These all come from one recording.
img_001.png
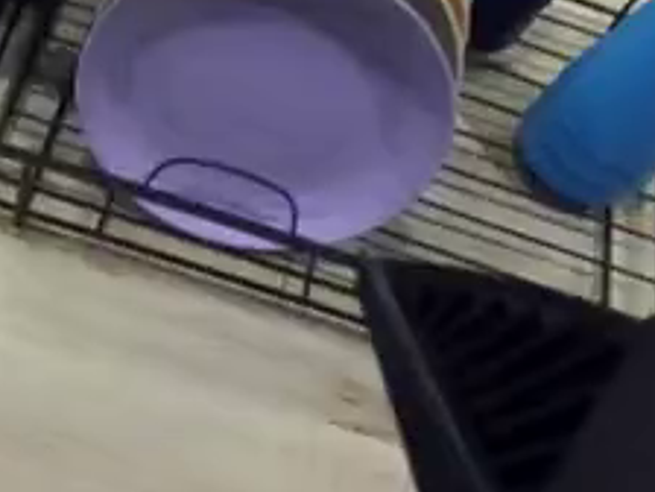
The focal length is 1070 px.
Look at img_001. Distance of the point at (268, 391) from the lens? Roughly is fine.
54cm

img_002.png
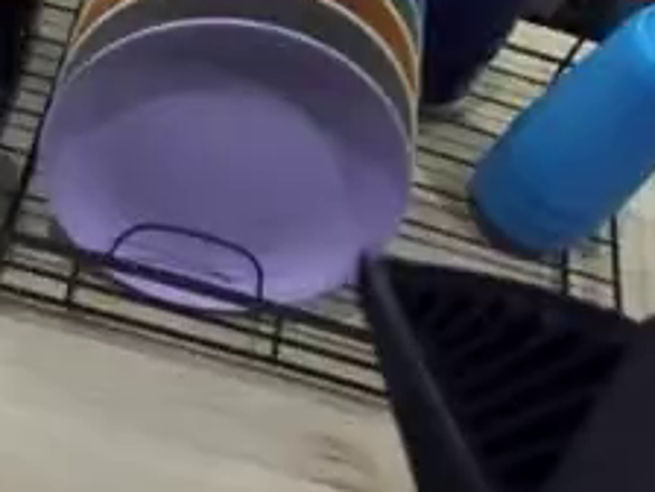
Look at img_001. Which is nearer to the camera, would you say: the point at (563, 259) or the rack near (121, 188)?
The rack near (121, 188)

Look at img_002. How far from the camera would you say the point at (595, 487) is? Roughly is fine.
14cm

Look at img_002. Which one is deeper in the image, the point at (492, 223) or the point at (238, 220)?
The point at (492, 223)

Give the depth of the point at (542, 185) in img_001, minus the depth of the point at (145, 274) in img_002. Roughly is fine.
12cm

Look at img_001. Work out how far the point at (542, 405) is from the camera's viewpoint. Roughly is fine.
16cm

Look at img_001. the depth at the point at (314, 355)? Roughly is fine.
55cm

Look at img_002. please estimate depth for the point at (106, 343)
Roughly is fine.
54cm

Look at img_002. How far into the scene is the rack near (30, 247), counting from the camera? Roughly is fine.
53cm

